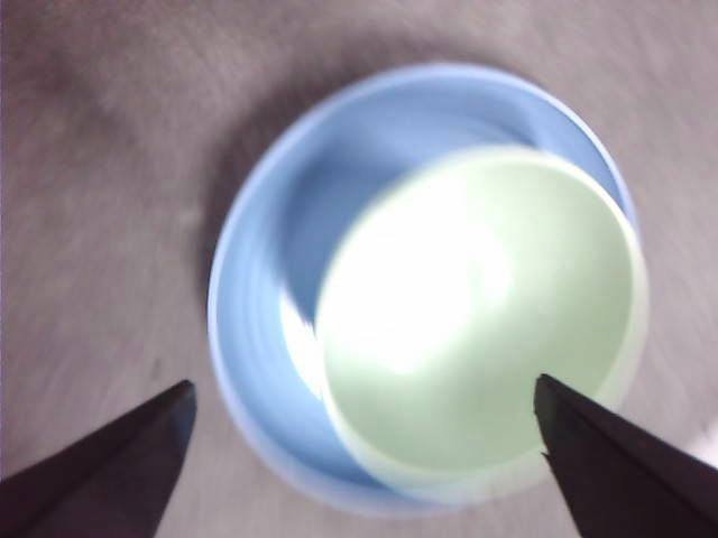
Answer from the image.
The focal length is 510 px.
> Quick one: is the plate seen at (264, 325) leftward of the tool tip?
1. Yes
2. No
1
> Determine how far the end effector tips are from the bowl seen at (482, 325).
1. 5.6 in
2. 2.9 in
1
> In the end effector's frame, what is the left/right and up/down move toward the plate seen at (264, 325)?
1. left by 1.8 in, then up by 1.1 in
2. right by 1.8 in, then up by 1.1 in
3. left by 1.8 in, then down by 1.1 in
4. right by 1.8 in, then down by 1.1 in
3
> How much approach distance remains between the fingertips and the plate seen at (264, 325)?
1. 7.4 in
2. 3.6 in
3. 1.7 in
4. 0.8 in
2
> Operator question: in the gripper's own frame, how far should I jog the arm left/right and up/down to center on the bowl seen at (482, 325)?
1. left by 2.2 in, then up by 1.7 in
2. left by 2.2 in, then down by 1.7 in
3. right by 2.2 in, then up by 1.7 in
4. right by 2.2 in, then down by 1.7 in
4
